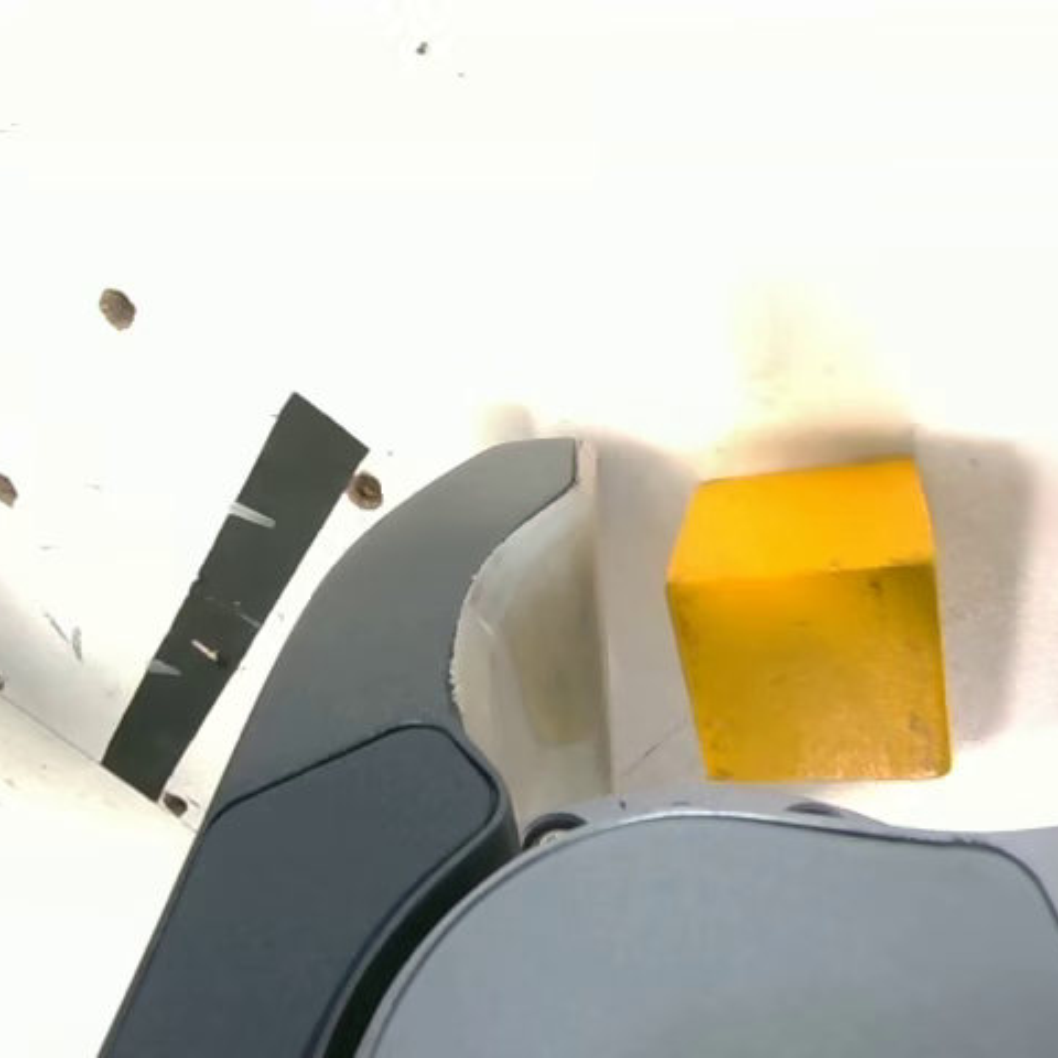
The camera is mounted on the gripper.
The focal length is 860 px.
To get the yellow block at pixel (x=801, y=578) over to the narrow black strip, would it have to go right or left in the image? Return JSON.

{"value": "left"}

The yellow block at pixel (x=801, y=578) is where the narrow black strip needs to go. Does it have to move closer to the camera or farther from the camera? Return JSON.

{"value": "closer"}

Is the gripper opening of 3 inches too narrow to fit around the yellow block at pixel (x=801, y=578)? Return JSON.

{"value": false}

